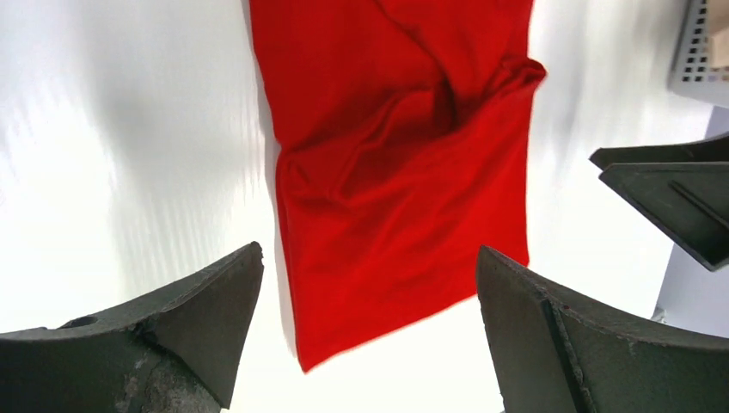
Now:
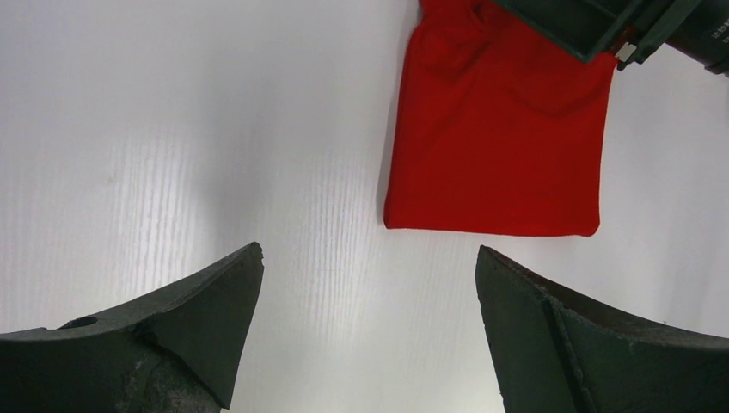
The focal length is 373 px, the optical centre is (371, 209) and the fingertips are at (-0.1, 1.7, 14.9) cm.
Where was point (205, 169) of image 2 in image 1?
out of view
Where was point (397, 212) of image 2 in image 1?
[307, 346]
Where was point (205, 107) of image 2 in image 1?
out of view
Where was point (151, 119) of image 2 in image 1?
out of view
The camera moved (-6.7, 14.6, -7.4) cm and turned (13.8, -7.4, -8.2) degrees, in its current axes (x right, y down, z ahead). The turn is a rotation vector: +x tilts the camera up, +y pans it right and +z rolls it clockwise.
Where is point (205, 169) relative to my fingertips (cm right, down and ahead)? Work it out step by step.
In image 1: out of view, so can't triangulate
Depth ≈ 26.0 cm
Right of the camera = (x - centre x) * depth / focal length = (205 - 371) * 26.0 / 373 = -11.6 cm
Down from the camera = (y - centre y) * depth / focal length = (169 - 209) * 26.0 / 373 = -2.8 cm
From the fingertips = (right, down, depth) - fingertips = (-11.6, -2.8, 26.0) - (-0.1, 1.7, 14.9) = (-11.5, -4.5, 11.1) cm
Would the fingertips close on that exact spot? no
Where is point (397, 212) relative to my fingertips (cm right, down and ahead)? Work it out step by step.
In image 1: (307, 346)
Lens distortion: small
With the camera's turn undone = (307, 346) rotated by (-13.8, 7.4, 8.2) degrees = (323, 447)
Shift in y = 447 - 212 = 235 px
Pixels from centre = 447 - 209 = 238 px
Depth = (focal length * move down - pixels from centre * move ahead) / shift = (373 * 14.6 - 238 * (-7.4)) / 235 = (5445.8 - (-1761.2)) / 235 = 7207 / 235 = 30.7 cm
Right of the camera = (x - centre x) * depth / focal length = (397 - 371) * 30.7 / 373 = 2.1 cm
Down from the camera = (y - centre y) * depth / focal length = (212 - 209) * 30.7 / 373 = 0.2 cm
From the fingertips = (right, down, depth) - fingertips = (2.1, 0.2, 30.7) - (-0.1, 1.7, 14.9) = (2.2, -1.5, 15.8) cm
Would the fingertips close on that exact spot? no
